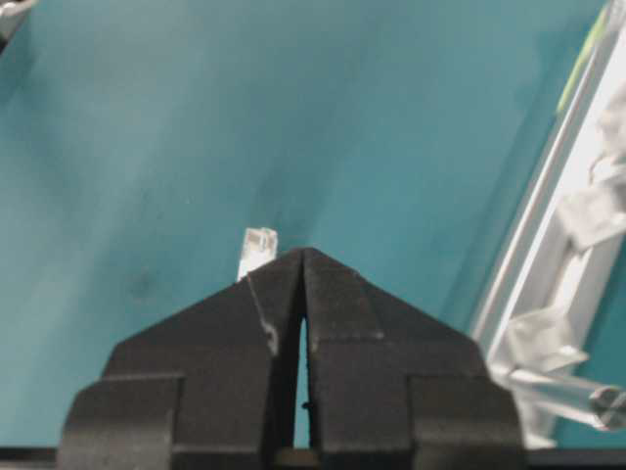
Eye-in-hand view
need distance the point at 420,24 to the point at 613,410
(Unit: m) 0.17
need distance the point at 244,97 to the point at 569,399
(Unit: m) 0.16
need distance the point at 280,78 to the point at 565,177
(Unit: m) 0.12
What's the depth to the point at 613,410 in m? 0.18
Estimate how far from the lens the point at 569,399 is. (Unit: m) 0.19
